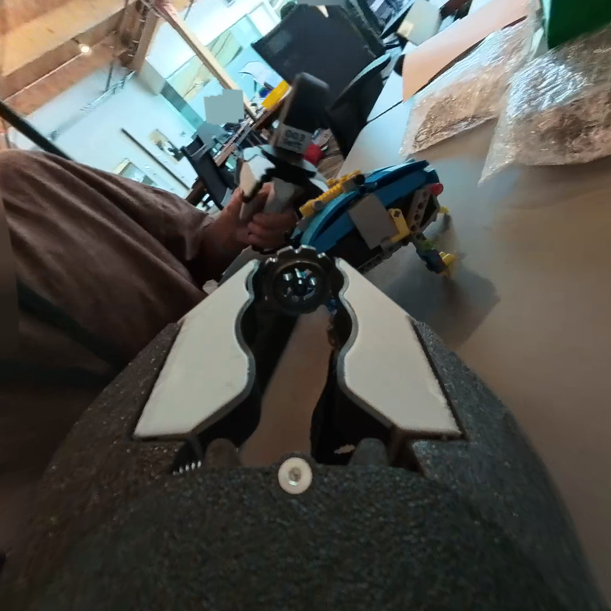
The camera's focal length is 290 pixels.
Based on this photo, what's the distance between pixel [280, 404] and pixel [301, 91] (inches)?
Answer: Around 12.9in.
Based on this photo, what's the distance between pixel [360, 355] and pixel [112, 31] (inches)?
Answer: Around 291.2in.
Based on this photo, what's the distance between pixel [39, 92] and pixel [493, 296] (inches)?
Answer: Around 278.1in.
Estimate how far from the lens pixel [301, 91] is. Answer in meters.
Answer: Depth: 0.299m.
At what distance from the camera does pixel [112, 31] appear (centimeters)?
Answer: Pixel [112, 31] sits about 465.7cm away.
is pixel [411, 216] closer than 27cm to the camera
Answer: yep
